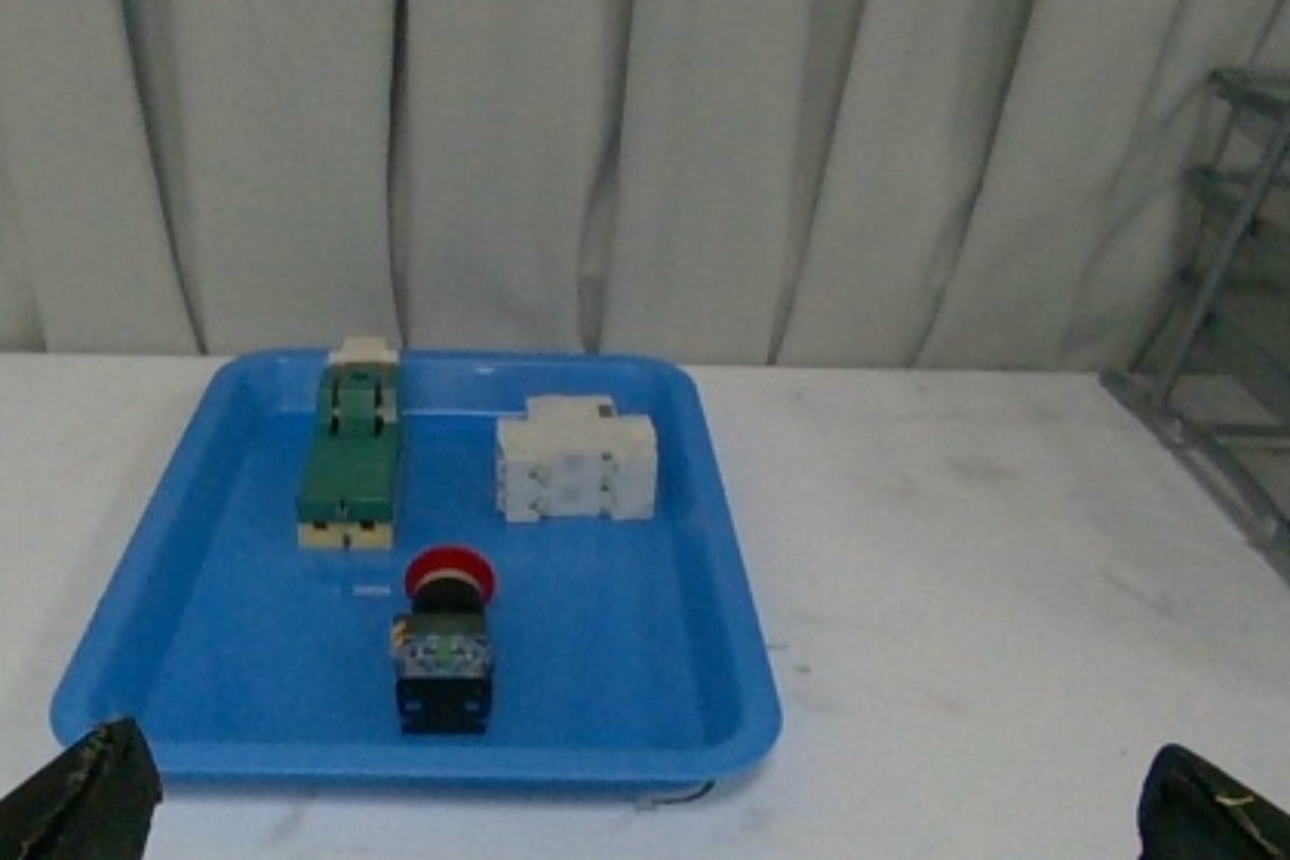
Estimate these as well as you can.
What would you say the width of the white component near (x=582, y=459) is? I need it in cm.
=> 7 centimeters
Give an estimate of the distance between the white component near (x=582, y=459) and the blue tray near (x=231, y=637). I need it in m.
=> 0.18 meters
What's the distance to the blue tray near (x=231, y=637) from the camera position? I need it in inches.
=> 20 inches
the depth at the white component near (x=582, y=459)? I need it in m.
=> 0.58 meters
